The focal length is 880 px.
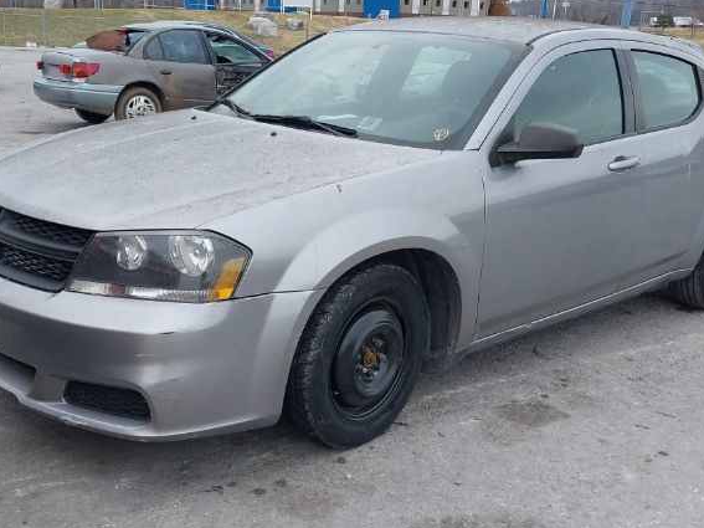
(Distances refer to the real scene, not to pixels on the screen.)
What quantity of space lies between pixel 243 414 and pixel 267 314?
37 cm

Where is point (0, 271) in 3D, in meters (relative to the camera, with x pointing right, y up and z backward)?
(-1.29, -0.03, -3.20)

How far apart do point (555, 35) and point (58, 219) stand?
99.7 inches

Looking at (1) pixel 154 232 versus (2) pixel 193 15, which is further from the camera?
(2) pixel 193 15

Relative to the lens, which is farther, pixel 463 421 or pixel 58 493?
pixel 463 421

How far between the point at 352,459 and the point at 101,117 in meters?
10.7

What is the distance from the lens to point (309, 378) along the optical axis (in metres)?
3.20

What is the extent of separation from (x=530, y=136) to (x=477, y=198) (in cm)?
34

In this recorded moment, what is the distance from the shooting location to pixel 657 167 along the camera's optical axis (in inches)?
181

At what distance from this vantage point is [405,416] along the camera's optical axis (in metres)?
3.87

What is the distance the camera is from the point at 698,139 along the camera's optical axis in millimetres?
4926

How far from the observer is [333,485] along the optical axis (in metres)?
3.26

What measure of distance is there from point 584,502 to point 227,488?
131cm

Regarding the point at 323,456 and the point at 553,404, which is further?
the point at 553,404

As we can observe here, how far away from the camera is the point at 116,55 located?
1151 centimetres

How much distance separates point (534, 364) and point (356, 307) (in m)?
1.59

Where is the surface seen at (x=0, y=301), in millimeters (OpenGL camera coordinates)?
(-1238, -131, -3063)

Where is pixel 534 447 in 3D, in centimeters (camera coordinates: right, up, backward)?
(75, -76, -366)

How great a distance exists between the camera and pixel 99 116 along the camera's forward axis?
42.7 ft

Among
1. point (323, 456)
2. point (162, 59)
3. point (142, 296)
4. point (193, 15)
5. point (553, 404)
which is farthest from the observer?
point (193, 15)

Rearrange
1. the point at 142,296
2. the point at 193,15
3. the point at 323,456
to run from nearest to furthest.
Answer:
1. the point at 142,296
2. the point at 323,456
3. the point at 193,15

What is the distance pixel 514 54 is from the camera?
4.08 meters

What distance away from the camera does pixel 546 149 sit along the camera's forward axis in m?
3.64
